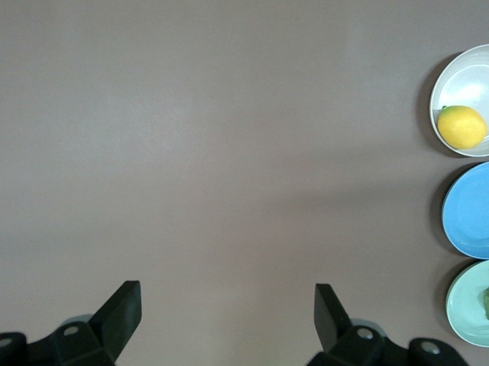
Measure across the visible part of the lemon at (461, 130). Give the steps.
Physical span ≈ 7.8 cm
Edges: (461, 106), (461, 149)
Span in the image = 149 − 106 = 43 px
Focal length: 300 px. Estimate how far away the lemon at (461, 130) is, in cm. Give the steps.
Distance = focal length × physical span ÷ span in the image = 300 × 7.8 ÷ 43 = 54.4 cm
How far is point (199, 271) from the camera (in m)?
0.601
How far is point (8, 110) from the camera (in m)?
0.547
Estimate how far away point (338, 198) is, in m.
0.583
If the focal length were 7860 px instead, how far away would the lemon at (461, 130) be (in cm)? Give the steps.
Distance = focal length × physical span ÷ span in the image = 7860 × 7.8 ÷ 43 = 1425.8 cm
